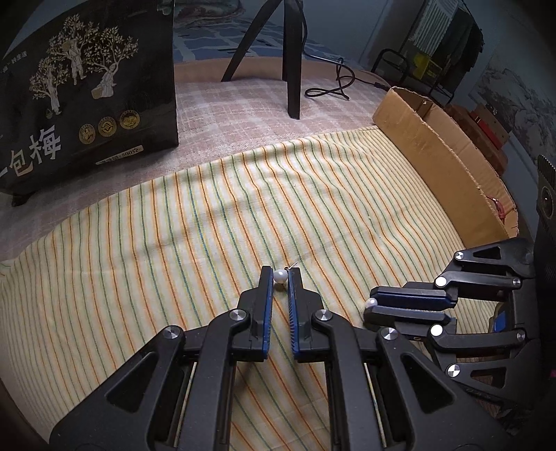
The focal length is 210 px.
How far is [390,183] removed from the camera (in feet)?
0.665

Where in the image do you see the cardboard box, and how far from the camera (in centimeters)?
[448, 166], 18.2 centimeters

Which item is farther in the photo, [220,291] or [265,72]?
[265,72]

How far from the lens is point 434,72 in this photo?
1349 mm

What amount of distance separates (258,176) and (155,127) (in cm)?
9.6

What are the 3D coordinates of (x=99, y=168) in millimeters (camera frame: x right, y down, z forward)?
(-161, -46, 139)

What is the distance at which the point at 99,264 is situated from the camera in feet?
0.332

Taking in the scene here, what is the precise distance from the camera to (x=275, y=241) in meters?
0.142

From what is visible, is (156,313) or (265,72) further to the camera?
(265,72)

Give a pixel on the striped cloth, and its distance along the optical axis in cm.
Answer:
(173, 225), 12.9 cm

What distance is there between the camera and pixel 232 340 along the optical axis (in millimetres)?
69

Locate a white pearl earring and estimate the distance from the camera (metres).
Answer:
(280,276), 0.124 metres

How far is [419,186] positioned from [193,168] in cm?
24.6

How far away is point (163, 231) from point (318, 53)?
0.687 meters

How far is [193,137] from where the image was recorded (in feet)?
0.596

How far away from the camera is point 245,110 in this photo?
218mm

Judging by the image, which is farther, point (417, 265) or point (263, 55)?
point (263, 55)

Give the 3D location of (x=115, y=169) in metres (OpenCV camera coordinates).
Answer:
(-0.142, -0.043, 0.143)

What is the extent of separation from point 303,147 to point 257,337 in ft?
0.540

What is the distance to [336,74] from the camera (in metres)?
0.367

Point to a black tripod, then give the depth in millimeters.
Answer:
(288,59), 198 millimeters
